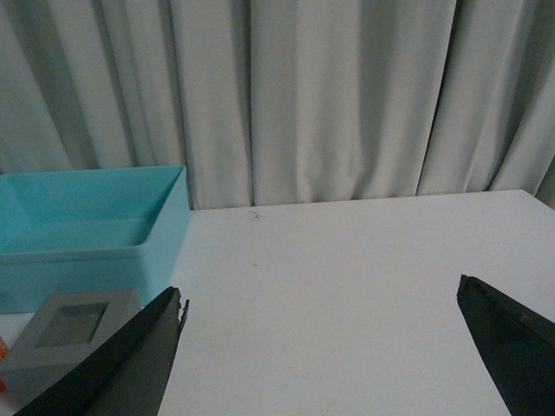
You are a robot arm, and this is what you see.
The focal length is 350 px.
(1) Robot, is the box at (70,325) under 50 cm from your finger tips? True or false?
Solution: true
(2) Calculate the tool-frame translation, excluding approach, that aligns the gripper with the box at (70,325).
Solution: left 22.1 cm / down 20.7 cm
